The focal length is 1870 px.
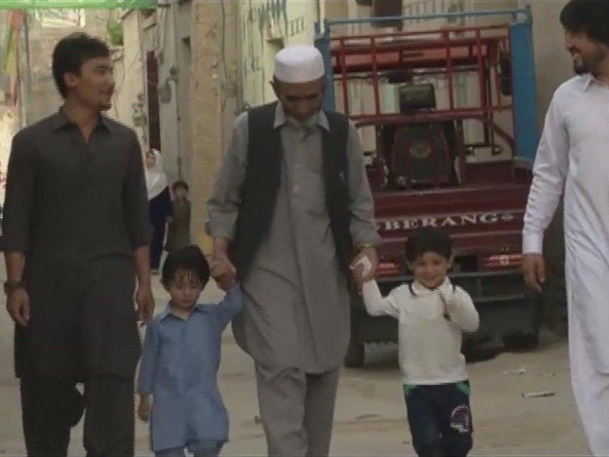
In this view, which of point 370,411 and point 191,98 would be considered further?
point 191,98

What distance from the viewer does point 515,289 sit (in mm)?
13148

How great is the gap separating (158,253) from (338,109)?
8880 mm

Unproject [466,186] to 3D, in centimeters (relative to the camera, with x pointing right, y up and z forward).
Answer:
(117, 31, 1354)

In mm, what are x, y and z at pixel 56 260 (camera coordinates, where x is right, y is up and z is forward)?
(-855, -112, 6449)

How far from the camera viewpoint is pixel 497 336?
1330cm

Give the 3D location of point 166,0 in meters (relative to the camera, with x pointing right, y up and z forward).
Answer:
(-2.30, 3.81, 31.24)

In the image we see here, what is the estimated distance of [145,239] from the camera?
6654 millimetres

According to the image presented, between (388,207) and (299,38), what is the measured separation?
9.54 meters

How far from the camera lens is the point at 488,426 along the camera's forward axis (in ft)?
33.2

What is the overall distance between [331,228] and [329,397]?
2.09 ft

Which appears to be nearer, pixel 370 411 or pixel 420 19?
pixel 370 411

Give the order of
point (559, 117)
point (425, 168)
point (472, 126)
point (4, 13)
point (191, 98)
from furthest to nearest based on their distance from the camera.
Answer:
point (4, 13), point (191, 98), point (472, 126), point (425, 168), point (559, 117)

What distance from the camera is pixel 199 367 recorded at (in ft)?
22.5

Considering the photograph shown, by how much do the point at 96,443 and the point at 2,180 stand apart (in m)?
37.8

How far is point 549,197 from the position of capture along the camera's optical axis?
21.6ft

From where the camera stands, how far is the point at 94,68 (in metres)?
6.48

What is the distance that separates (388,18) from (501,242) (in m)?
2.08

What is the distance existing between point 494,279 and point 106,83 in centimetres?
697

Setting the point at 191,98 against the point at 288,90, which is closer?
the point at 288,90

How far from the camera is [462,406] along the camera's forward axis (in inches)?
289

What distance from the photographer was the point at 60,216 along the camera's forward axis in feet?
21.1

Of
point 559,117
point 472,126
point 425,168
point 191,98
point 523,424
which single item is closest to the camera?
point 559,117
